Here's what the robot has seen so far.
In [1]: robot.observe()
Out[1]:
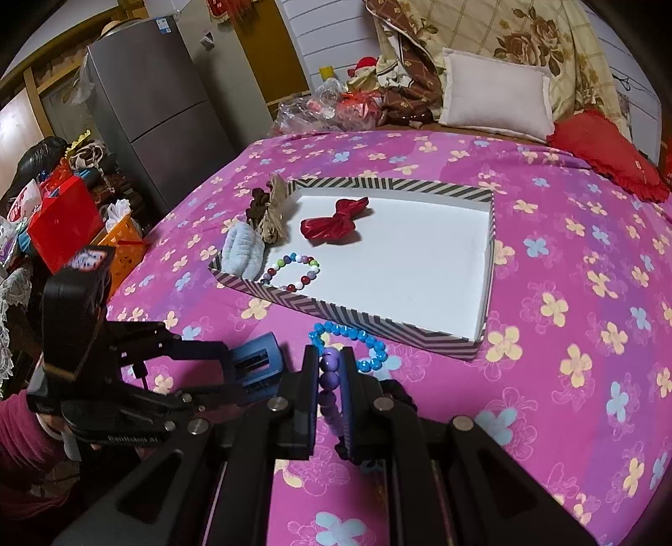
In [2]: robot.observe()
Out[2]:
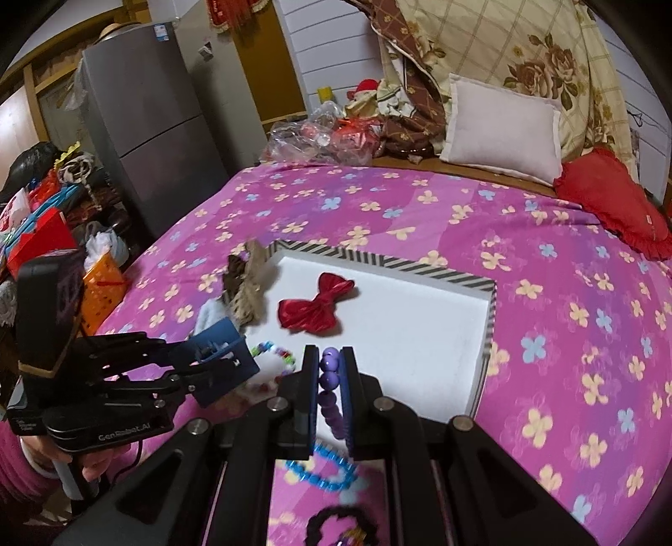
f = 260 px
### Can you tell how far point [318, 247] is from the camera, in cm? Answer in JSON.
{"result_cm": 37.2}

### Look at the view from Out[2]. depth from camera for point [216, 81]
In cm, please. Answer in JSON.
{"result_cm": 116.3}

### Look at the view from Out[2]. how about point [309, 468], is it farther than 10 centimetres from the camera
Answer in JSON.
{"result": true}

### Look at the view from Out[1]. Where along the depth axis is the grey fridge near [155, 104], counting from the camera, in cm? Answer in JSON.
{"result_cm": 84.8}

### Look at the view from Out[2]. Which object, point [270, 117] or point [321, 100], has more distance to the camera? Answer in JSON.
{"result": "point [270, 117]"}

